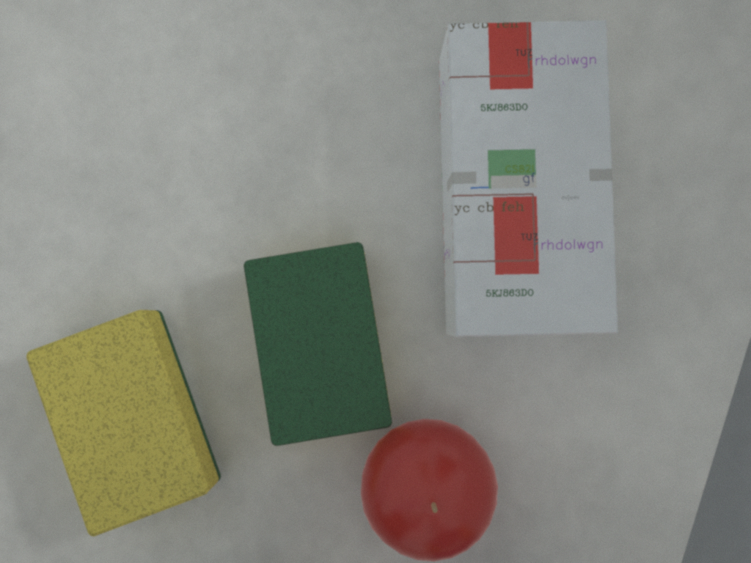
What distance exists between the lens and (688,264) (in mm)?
443

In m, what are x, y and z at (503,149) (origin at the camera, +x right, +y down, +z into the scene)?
(0.069, -0.071, 0.387)

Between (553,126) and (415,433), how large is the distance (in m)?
0.181

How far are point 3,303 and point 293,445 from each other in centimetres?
19.9

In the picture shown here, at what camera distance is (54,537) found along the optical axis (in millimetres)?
436

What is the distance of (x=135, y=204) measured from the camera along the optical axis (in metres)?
0.446

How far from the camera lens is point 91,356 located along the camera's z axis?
0.406 metres

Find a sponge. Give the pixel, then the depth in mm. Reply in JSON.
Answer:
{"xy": [124, 420], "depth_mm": 405}

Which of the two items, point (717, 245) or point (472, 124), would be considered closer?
point (472, 124)

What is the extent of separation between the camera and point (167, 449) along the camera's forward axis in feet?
1.325

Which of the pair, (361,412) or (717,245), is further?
(717,245)

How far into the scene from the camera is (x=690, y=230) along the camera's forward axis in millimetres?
444

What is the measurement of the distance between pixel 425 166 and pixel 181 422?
20.9 centimetres

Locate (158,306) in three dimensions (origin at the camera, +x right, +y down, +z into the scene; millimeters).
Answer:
(-134, 16, 443)

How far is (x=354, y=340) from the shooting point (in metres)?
0.407

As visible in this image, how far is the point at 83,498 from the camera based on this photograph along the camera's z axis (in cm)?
40.3

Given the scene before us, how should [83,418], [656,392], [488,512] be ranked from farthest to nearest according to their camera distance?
[656,392] → [83,418] → [488,512]

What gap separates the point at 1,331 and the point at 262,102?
8.39 inches
